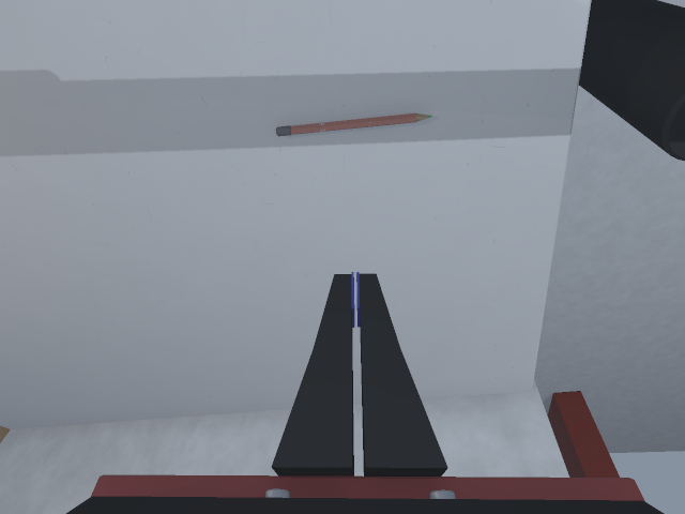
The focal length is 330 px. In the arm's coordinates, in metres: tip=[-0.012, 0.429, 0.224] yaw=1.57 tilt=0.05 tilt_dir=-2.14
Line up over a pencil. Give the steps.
Pencil: pixel (350, 124)
Going straight down, the gripper lands at: (362, 95)
Error right in the image ≈ -0.010 m
Error up in the image ≈ -0.021 m
Image right, in the arm's axes = (cos(yaw), sin(yaw)) = (cos(1.57), sin(1.57)) = (0.001, 1.000)
Image up, in the arm's axes = (-sin(yaw), cos(yaw)) = (-1.000, 0.001)
Move = error right * image right + error up * image up = -0.010 * (0.001, 1.000) + (-0.021) * (-1.000, 0.001) = (0.021, -0.010) m
Goal = tip + move = (-0.012, 0.429) + (0.021, -0.010) = (0.009, 0.419) m
Length of the move = sqrt(0.021^2 + (-0.010)^2) = 0.023 m
Lined up to begin with (within 0.02 m)? 0.023 >= 0.02, so no
